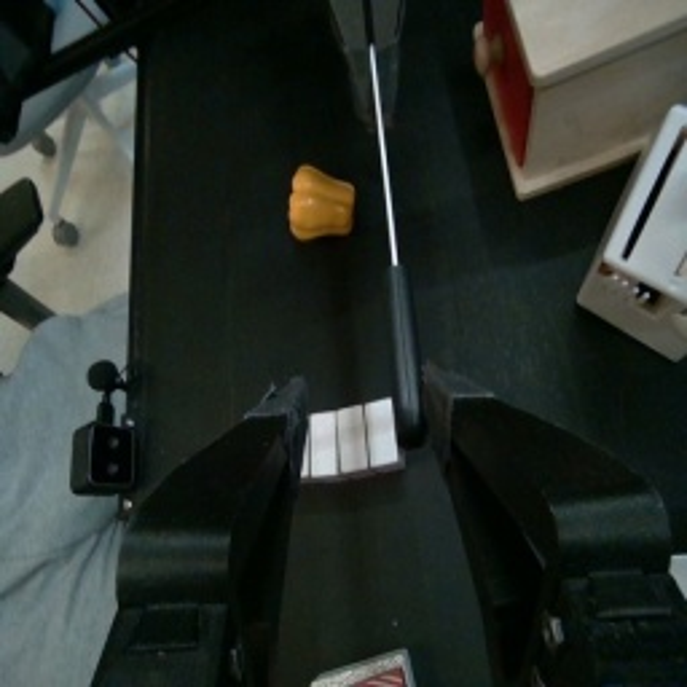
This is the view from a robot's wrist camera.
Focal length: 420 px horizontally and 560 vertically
In this photo, of pixel (637, 489) and pixel (334, 275), the one closer to the camera is pixel (637, 489).
Measured from the camera, pixel (84, 106) is 1346 mm away.
From the lens, pixel (436, 210) is about 370 mm away.
Straight-line distance, pixel (637, 489) to pixel (73, 621): 656 mm.
Pixel (73, 621) has a depth from the camera of 533 mm.
From where the picture was taken, pixel (191, 205) is about 455 mm away.
The estimated depth of pixel (360, 159) from the camera is 405 mm.
